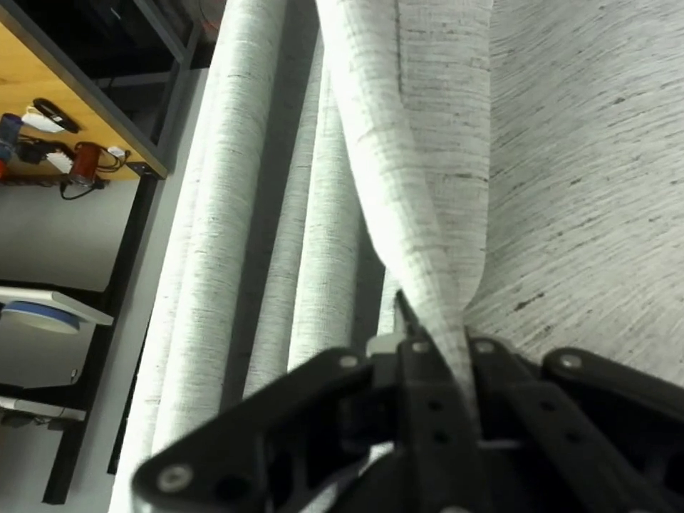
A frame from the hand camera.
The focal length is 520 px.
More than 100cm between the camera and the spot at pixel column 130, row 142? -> Yes
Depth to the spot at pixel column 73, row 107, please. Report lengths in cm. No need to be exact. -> The spot at pixel column 73, row 107 sits about 150cm away.
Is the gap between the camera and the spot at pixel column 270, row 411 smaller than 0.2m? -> Yes
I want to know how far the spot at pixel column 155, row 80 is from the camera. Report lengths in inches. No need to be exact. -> 76in or so.
